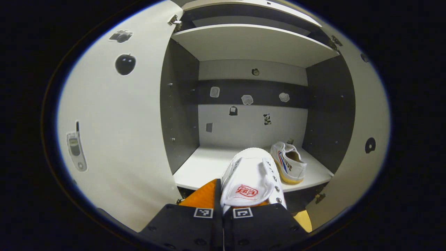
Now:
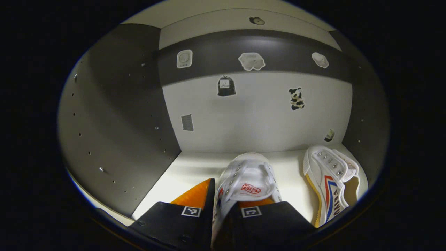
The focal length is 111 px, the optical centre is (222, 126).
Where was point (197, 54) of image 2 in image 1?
[221, 91]
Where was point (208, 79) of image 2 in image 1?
[225, 105]
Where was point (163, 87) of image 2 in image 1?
[199, 105]
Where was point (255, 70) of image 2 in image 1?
[248, 104]
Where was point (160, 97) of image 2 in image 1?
[196, 110]
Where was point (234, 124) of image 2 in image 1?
[234, 130]
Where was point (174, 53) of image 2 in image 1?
[208, 86]
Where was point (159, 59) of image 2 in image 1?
[199, 87]
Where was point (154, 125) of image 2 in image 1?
[192, 125]
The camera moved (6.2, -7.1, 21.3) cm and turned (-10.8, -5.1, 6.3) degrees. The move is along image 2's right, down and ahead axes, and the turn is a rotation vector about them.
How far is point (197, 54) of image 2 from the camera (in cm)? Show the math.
In image 1: (221, 91)
Lens distortion: too large to triangulate
Depth by eye ≈ 17.3 cm
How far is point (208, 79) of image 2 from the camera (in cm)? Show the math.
In image 1: (225, 105)
Lens distortion: too large to triangulate
Depth by eye ≈ 19.6 cm
